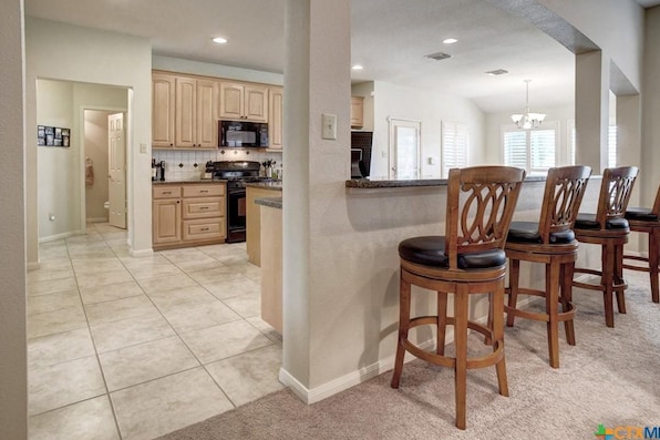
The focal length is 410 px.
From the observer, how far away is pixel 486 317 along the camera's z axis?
9.00ft

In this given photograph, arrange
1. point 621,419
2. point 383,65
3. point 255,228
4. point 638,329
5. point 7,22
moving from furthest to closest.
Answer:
1. point 383,65
2. point 255,228
3. point 638,329
4. point 621,419
5. point 7,22

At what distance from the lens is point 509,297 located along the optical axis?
2.55m

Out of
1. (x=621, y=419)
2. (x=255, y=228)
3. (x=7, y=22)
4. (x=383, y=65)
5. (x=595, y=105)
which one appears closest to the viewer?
(x=7, y=22)

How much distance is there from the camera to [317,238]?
5.93ft

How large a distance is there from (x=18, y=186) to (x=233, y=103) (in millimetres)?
5180

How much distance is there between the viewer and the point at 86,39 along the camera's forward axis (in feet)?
15.0

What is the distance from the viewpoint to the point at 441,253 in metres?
1.70

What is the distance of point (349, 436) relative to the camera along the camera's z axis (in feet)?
5.24

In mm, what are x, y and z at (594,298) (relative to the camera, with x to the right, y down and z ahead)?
(2148, 639, 3306)

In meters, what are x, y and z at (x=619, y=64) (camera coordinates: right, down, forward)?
(2.96, -1.59, 4.16)

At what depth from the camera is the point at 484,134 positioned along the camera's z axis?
30.9 ft

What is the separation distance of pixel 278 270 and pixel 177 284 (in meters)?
1.82

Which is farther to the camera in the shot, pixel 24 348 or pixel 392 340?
pixel 392 340

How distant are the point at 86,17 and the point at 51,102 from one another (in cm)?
252

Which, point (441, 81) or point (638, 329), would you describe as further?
point (441, 81)

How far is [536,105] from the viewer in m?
8.45

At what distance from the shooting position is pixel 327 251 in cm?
185

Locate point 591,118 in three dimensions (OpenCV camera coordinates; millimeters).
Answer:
(2424, -943, 3764)

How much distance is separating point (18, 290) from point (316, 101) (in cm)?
125

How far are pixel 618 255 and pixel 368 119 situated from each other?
5.11 meters

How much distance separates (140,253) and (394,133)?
4797 mm

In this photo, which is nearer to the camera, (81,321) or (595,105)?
(81,321)
